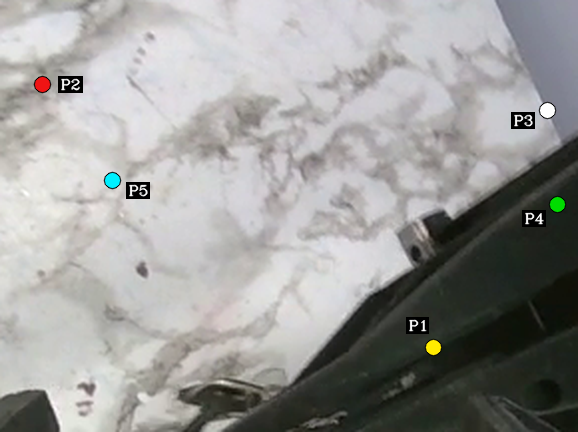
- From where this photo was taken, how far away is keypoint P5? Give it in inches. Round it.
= 19
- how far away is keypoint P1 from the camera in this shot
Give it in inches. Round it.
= 8
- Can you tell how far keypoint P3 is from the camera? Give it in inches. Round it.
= 30
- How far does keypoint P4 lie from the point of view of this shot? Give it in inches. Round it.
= 7
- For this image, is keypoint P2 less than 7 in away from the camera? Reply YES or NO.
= NO.
